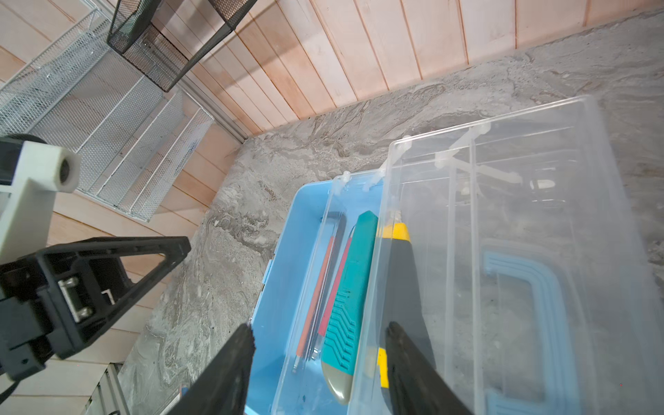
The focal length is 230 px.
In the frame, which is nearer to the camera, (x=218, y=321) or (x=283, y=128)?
(x=218, y=321)

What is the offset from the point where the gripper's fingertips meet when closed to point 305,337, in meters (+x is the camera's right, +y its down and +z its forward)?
(-0.013, 0.117, 0.215)

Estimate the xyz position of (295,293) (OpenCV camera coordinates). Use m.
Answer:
(-0.031, 0.124, 0.344)

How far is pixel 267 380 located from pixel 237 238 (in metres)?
0.31

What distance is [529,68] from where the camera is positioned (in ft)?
1.03

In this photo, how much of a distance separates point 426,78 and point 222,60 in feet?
1.67

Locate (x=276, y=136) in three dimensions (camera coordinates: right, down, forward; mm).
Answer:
(-115, -186, 683)

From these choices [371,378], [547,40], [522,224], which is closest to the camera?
[371,378]

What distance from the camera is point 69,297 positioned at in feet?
0.49

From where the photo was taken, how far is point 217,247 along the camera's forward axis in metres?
0.58

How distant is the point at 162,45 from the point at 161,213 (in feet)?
1.42

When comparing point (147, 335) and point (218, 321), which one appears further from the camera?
point (147, 335)

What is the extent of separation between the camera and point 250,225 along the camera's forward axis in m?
0.54

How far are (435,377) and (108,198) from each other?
0.74 meters

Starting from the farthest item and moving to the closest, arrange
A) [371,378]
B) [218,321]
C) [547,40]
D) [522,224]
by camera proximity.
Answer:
1. [218,321]
2. [547,40]
3. [522,224]
4. [371,378]

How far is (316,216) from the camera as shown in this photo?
0.39 m

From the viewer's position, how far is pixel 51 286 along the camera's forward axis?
14.3cm

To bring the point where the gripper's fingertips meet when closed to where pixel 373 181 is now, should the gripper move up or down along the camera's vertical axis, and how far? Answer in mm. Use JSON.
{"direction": "up", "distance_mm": 76}

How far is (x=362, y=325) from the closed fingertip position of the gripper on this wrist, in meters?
0.12

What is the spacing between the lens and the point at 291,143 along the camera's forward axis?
0.61m

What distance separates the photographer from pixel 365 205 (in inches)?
13.47

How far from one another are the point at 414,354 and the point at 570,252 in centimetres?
23.6

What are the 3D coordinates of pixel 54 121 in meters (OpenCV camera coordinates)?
(-0.594, -0.175, 0.527)

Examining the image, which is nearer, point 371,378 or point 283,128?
point 371,378

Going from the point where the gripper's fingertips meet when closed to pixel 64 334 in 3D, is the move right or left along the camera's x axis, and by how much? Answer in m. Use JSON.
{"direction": "left", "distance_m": 0.156}

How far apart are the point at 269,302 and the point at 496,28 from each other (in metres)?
0.51

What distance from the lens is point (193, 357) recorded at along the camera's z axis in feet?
1.42
